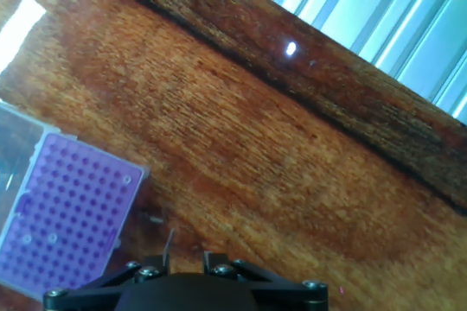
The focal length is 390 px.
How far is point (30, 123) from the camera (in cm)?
35.5
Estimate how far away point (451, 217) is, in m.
0.337
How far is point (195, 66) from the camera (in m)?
0.352
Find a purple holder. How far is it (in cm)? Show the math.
Pixel: (58, 240)
Opposite edges: (17, 201), (113, 244)
Apparent size = √((113 - 17)² + (244 - 201)²) = 105 px
Real size ≈ 8.3 cm
Distance = focal length × real size / apparent size = 390 × 8.3 / 105 = 30.8 cm
